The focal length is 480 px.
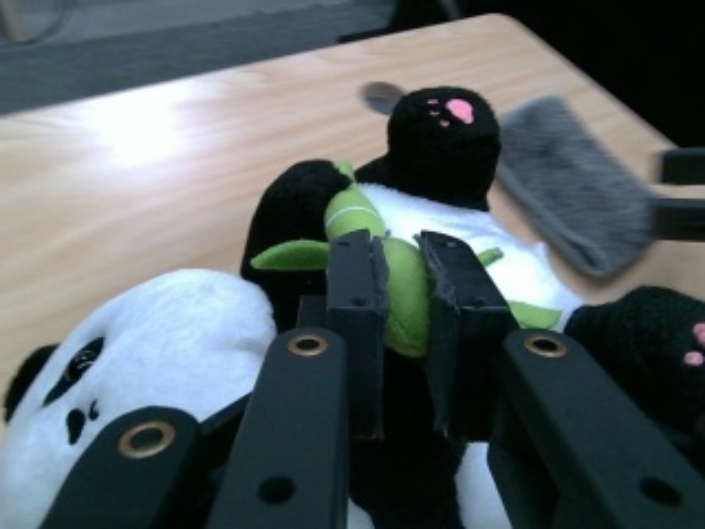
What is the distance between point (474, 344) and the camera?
78mm

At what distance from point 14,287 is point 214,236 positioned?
0.114m

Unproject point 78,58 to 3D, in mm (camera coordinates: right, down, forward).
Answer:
(-765, -575, 1317)

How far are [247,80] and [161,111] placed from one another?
82 millimetres

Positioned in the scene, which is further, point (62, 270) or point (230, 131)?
point (230, 131)

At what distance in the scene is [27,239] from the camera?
0.925 ft

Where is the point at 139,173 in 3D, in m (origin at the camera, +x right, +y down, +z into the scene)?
(-0.146, -0.063, 0.327)

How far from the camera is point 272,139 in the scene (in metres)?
0.374

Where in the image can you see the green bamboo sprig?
(408, 296)

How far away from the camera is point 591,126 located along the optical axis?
483 mm

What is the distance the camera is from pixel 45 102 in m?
1.199

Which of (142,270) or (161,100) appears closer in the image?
(142,270)

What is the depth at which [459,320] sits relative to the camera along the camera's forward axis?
7.7 cm

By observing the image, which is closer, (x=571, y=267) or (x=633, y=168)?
(x=571, y=267)

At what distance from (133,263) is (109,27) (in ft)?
4.780

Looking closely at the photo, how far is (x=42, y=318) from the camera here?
0.845ft

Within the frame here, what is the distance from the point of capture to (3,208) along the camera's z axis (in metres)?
0.290

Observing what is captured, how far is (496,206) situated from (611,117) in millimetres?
222
